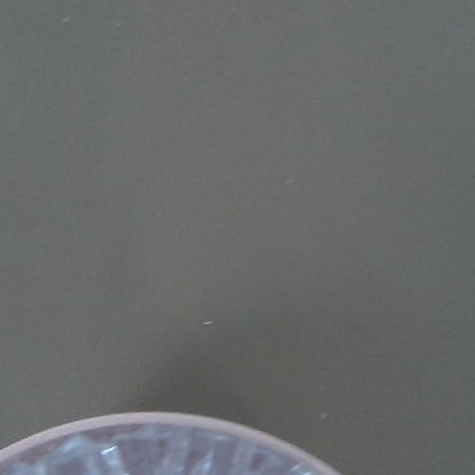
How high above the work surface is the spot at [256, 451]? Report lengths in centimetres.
about 7.8 cm
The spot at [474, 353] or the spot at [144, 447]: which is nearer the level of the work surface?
the spot at [474, 353]
